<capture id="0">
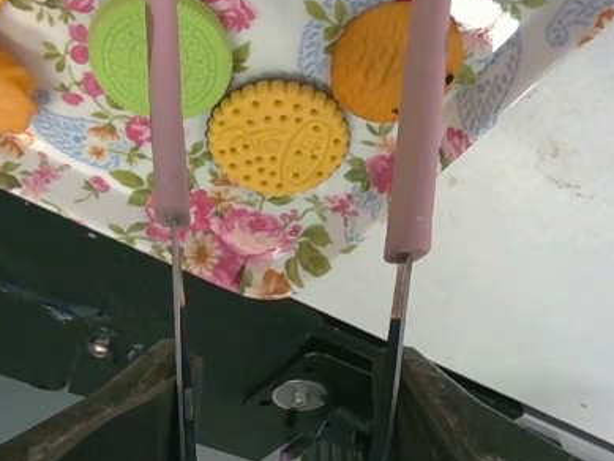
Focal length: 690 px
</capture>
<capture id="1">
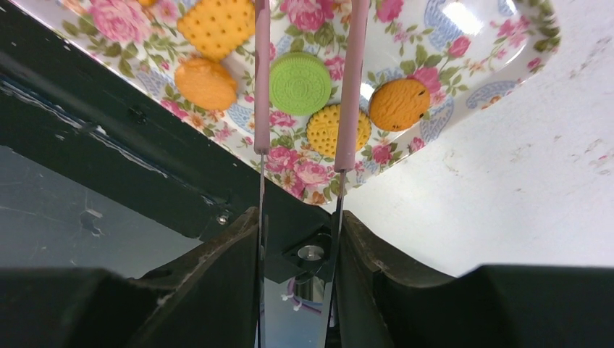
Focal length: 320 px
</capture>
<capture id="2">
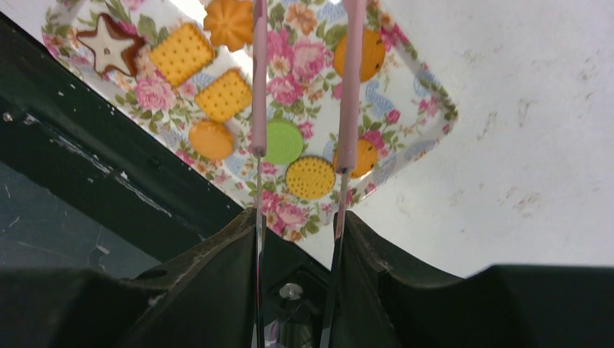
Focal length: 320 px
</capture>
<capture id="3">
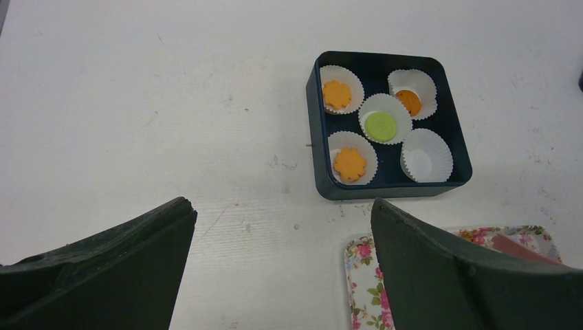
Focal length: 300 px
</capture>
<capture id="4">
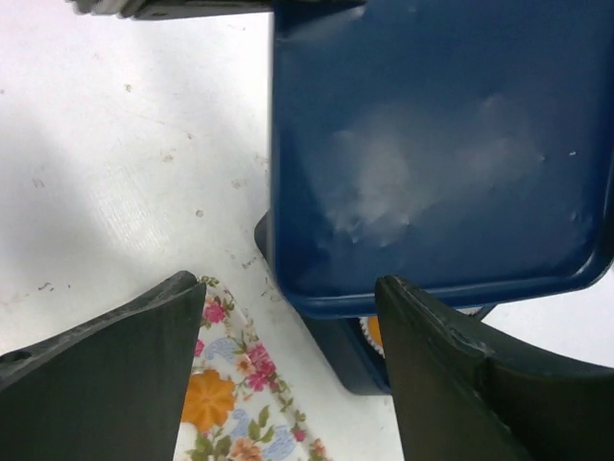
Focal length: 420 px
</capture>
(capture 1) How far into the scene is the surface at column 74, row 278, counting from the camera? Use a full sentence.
The estimated depth of the surface at column 74, row 278 from the camera is 1.3 in.

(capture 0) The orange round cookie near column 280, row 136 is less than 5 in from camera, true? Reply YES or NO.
NO.

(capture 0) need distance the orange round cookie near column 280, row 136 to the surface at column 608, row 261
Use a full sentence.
The 3D distance between the orange round cookie near column 280, row 136 and the surface at column 608, row 261 comes to 6.4 in.

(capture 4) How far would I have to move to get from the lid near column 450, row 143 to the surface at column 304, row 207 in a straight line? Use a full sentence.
Taking depth into account, the lid near column 450, row 143 and the surface at column 304, row 207 are 3.0 in apart.

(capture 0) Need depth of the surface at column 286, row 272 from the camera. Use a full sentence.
The photo places the surface at column 286, row 272 at a depth of 11.4 in.

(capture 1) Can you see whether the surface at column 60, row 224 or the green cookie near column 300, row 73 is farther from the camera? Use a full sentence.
Of the pair the surface at column 60, row 224 and the green cookie near column 300, row 73, the one farther out is the surface at column 60, row 224.

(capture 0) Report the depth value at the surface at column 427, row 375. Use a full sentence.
The distance from the camera to the surface at column 427, row 375 is 4.5 in.

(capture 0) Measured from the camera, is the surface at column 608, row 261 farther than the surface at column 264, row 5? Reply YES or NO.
YES.

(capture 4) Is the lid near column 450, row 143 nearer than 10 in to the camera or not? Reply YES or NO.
YES.

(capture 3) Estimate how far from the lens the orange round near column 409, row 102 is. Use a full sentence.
The orange round near column 409, row 102 has a depth from the camera of 17.2 in.

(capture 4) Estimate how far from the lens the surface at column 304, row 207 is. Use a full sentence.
The surface at column 304, row 207 has a depth from the camera of 7.6 in.

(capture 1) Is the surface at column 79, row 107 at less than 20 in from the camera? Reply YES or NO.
YES.

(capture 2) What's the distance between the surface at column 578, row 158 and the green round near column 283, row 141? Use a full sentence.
The green round near column 283, row 141 lies at a distance from the surface at column 578, row 158 of about 11.5 in.

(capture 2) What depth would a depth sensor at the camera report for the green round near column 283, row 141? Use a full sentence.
The depth at the green round near column 283, row 141 is 11.4 in.

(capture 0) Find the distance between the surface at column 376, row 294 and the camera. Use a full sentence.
Along the camera's viewing axis, the surface at column 376, row 294 is 12.4 in out.

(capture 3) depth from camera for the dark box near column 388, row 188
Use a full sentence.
Relative to the camera, the dark box near column 388, row 188 sits at a depth of 13.6 in.

